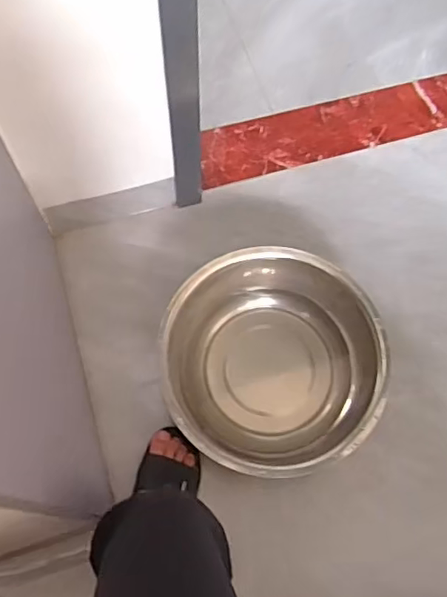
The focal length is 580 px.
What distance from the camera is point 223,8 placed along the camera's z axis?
4.417 ft

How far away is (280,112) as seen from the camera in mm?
1268

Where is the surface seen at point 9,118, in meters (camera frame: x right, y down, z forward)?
(-0.324, -0.273, 0.884)

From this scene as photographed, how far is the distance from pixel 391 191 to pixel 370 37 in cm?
41.0

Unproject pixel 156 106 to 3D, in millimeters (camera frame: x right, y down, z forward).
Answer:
(-104, -298, 893)

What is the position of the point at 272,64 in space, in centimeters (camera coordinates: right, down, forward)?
(11.1, -52.9, 128.8)

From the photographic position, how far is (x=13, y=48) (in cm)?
76.6

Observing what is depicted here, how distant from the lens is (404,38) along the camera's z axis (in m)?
1.340

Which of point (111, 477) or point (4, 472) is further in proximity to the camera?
point (111, 477)

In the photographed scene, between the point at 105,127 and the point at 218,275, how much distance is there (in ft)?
1.010

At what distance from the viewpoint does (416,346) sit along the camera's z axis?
1.136 metres

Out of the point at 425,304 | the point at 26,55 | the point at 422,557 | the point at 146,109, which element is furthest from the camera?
the point at 425,304

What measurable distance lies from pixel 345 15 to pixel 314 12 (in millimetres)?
78

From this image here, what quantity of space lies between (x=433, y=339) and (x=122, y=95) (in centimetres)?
72.6

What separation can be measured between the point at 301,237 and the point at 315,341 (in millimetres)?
225

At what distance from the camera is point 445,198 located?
3.913 ft

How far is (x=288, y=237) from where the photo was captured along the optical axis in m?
1.156

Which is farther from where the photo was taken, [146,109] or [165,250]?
[165,250]

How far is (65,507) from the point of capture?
86.1cm

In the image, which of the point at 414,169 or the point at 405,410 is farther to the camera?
the point at 414,169

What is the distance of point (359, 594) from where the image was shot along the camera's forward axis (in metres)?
1.020

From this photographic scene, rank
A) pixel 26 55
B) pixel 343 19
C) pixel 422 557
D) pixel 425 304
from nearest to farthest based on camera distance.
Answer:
1. pixel 26 55
2. pixel 422 557
3. pixel 425 304
4. pixel 343 19

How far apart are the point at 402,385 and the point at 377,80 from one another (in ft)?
2.239
